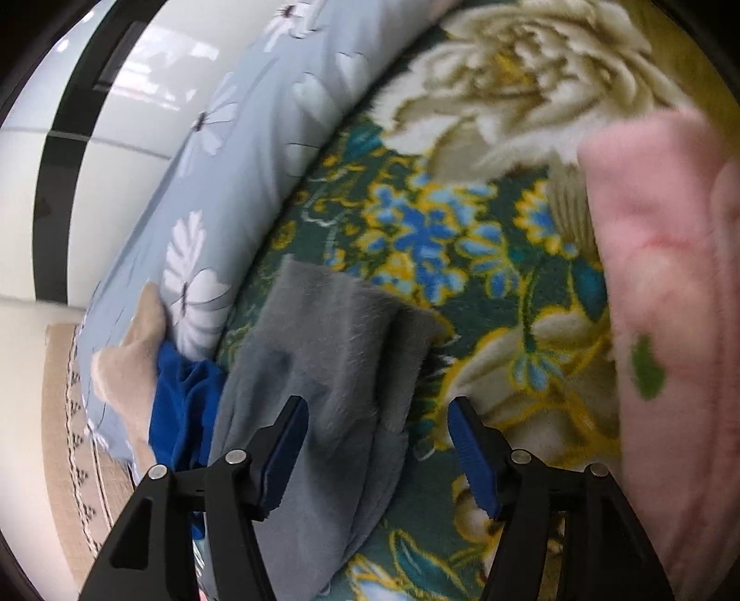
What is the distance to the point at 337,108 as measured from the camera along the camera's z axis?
17.0 cm

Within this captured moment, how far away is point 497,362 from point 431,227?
7.6cm

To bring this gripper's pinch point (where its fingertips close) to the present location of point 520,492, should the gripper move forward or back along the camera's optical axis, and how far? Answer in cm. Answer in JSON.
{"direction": "back", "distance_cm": 7.0}

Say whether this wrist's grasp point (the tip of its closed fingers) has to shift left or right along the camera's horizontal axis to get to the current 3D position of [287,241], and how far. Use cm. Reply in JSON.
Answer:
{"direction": "left", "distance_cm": 7.5}

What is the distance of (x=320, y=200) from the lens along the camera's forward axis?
199 mm

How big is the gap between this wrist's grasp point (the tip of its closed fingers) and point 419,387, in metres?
0.023

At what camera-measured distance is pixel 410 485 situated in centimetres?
13.4

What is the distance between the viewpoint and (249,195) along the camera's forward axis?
7.87 inches

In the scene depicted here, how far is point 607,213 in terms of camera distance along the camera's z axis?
0.204 ft

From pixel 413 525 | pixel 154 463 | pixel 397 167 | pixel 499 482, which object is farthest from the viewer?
pixel 154 463

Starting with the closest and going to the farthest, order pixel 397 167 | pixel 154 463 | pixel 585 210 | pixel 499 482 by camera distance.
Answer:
pixel 499 482 < pixel 585 210 < pixel 397 167 < pixel 154 463

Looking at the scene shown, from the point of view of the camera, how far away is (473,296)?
123 millimetres

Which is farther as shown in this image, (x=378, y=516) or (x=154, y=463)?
(x=154, y=463)

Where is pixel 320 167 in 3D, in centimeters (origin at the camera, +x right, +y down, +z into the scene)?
(-4.6, -13.0, 20.5)

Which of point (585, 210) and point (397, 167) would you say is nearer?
point (585, 210)

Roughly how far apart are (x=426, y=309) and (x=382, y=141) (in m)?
0.123

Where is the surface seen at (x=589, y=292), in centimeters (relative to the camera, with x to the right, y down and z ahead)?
(8.6, -1.3, 9.0)

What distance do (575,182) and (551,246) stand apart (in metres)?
0.035

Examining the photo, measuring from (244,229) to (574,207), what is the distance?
23.6 centimetres

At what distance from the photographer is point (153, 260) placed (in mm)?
423

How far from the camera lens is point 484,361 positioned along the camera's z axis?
0.386 feet

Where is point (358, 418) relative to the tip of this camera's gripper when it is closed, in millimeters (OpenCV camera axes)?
(-9, 8, 1)

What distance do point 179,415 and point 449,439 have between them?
1.024 ft

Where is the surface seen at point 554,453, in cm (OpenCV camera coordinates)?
(7.4, 5.3, 9.2)

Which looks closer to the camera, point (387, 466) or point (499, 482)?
point (499, 482)

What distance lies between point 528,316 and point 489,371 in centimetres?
2.9

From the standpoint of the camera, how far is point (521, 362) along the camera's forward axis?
0.107 meters
